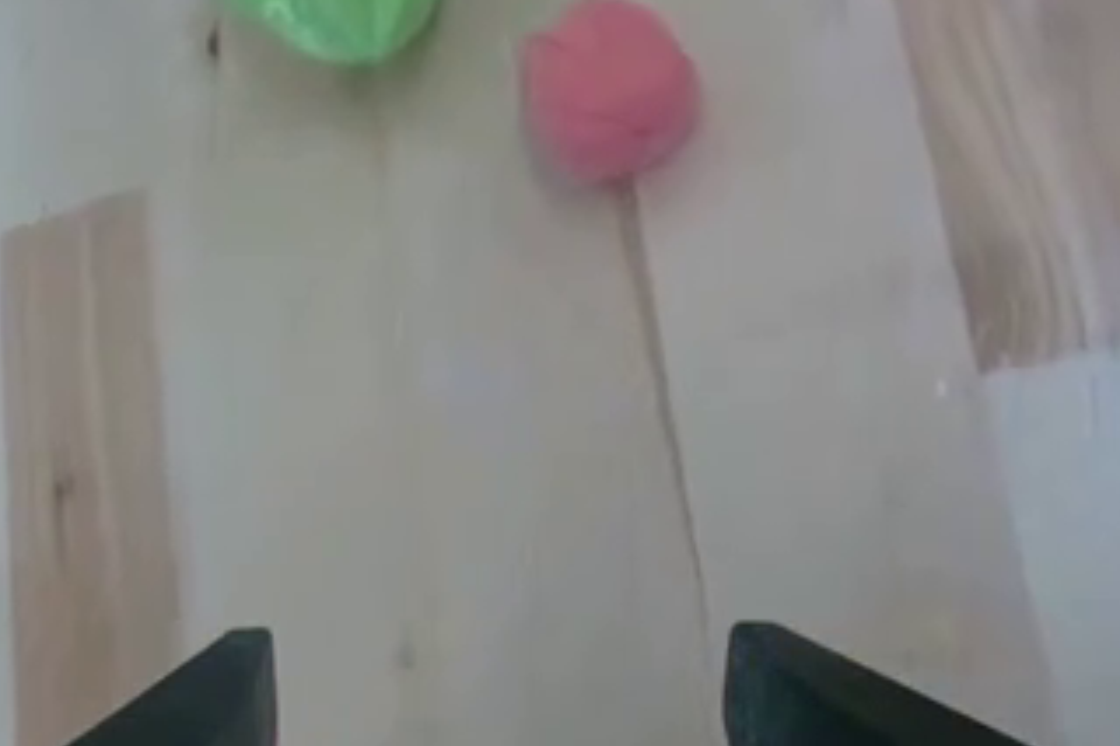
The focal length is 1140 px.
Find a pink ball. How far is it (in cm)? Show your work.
Pixel: (614, 96)
Edge pixels: (540, 141), (674, 40)
Apparent size = √((674 − 540)² + (141 − 40)²) = 168 px
Actual size ≈ 2.5 cm
Distance = focal length × actual size / apparent size = 1140 × 2.5 / 168 = 17.0 cm
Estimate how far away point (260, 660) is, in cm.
9.8
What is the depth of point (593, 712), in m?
0.178
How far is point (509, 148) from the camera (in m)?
0.199
